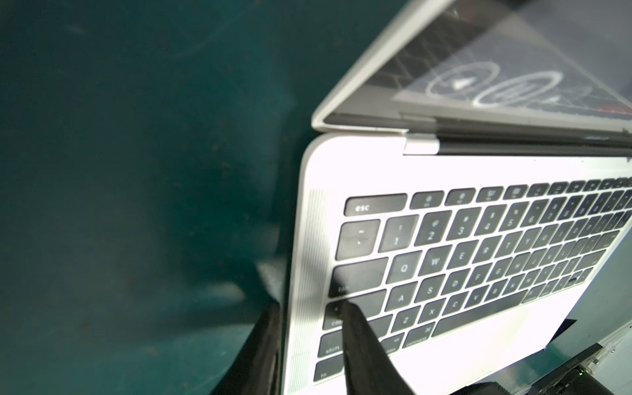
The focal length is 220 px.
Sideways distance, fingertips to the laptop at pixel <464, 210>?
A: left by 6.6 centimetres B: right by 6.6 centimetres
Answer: B
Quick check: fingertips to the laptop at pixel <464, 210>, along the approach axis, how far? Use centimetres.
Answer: 2.0 centimetres.
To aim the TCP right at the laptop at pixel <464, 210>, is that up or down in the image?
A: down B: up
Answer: B
